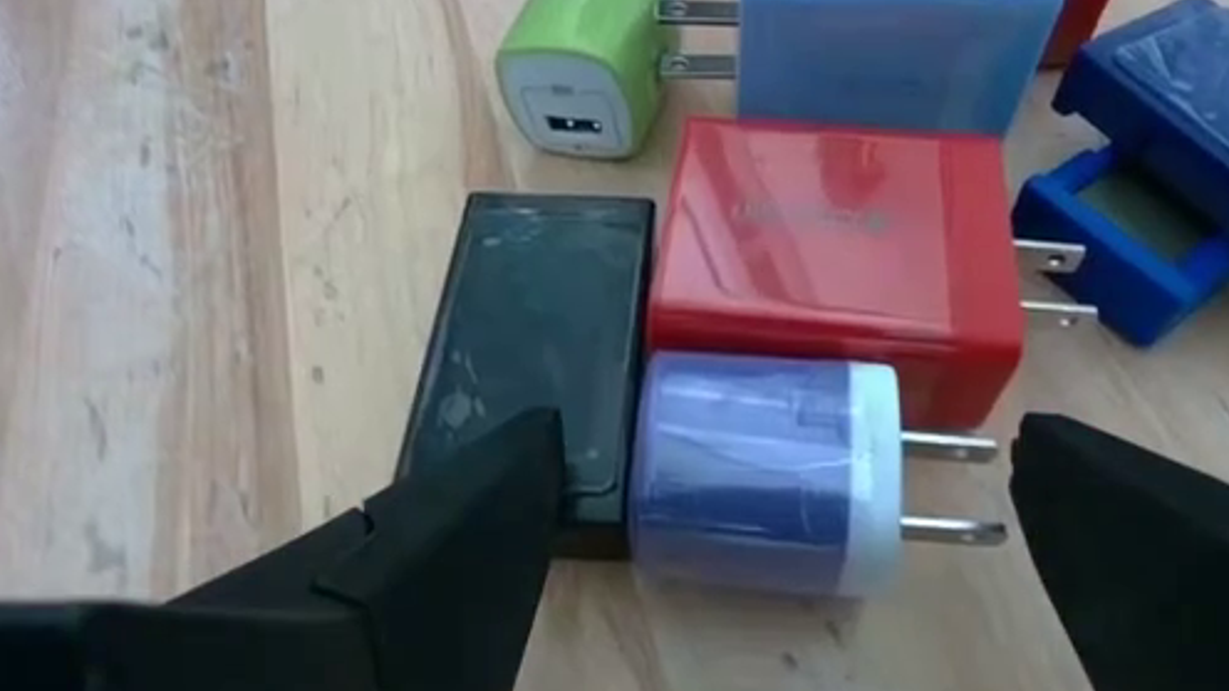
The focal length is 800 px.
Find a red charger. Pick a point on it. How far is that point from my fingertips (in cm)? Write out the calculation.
Where the fingertips would meet: at (782, 438), depth ~ 10.9 cm
Red charger: at (836, 251), depth ~ 12.5 cm
Forward = object depth - fingertip depth = 12.5 - 10.9 = 1.6 cm
Right of the fingertips ~ 1.0 cm
Down from the fingertips ~ -2.6 cm
Straight-line distance = sqrt(forward**2 + right**2 + down**2) = sqrt(1.6**2 + 1.0**2 + (-2.6)**2) = 3.2 cm
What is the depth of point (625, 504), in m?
0.11
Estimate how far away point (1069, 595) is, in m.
0.09
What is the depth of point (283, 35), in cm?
19.7
